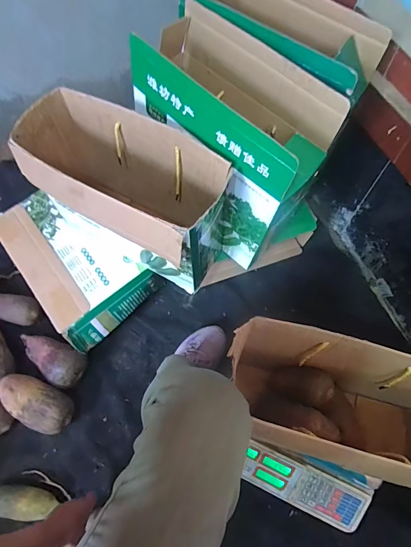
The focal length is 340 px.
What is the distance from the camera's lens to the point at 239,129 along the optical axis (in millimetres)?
526

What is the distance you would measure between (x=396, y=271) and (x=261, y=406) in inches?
18.03

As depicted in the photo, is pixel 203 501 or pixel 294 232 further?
pixel 294 232

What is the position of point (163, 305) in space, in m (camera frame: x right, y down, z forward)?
(-0.106, 0.081, 0.856)

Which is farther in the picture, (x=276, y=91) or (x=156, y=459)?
(x=276, y=91)

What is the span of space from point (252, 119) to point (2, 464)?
843mm

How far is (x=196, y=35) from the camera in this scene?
0.632m

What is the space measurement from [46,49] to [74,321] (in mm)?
718

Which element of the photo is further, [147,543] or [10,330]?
[10,330]

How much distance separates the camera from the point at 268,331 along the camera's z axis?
0.516 m

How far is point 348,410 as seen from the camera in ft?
1.911

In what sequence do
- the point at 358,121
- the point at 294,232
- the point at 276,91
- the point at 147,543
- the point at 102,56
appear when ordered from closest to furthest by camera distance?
the point at 147,543 → the point at 276,91 → the point at 358,121 → the point at 294,232 → the point at 102,56

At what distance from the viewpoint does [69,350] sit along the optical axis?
0.739 metres

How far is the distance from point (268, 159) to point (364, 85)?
28.7 cm

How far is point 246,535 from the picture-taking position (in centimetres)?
63.6

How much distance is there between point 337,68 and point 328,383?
0.502 m

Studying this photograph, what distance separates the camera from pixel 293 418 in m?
0.581

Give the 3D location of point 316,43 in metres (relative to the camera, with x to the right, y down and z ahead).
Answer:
(0.209, -0.433, 0.678)

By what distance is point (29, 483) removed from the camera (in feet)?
2.090

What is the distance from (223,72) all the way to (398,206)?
44.4cm

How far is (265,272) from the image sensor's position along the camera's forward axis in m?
0.950

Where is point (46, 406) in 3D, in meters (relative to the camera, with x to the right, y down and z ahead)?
(-0.318, 0.267, 0.666)

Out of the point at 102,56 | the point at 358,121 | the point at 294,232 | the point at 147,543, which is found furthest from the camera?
the point at 102,56
